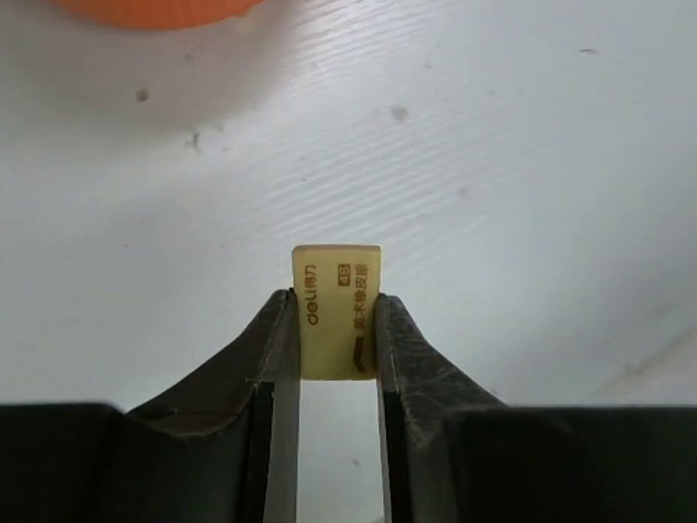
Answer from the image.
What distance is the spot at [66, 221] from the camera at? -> Roughly 225 millimetres from the viewpoint.
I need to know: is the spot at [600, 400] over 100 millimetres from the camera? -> yes
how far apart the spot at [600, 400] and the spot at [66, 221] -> Around 252 millimetres.
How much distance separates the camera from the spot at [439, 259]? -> Roughly 256 millimetres from the viewpoint.
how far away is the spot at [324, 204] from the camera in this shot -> I'd say 245 millimetres.
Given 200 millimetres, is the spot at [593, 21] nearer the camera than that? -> no
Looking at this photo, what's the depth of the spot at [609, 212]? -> The spot at [609, 212] sits about 273 millimetres away.
